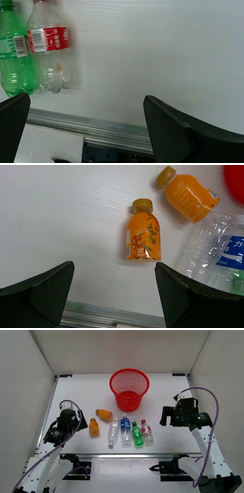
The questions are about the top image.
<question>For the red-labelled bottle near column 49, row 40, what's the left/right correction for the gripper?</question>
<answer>58 mm to the left to line up with the red-labelled bottle near column 49, row 40.</answer>
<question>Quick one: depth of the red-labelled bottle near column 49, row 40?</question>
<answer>270 mm.</answer>
